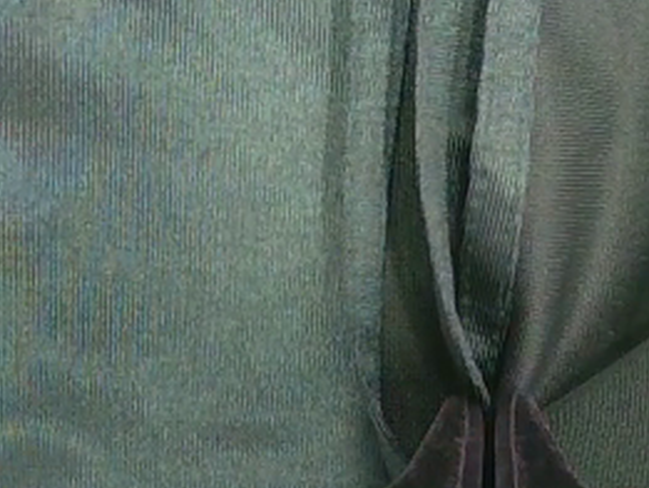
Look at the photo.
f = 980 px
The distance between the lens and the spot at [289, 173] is 14.4 centimeters.
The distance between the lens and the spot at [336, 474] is 15.2 centimeters.
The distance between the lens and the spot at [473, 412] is 13.4 centimeters.
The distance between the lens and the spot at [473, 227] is 14.1 centimeters.
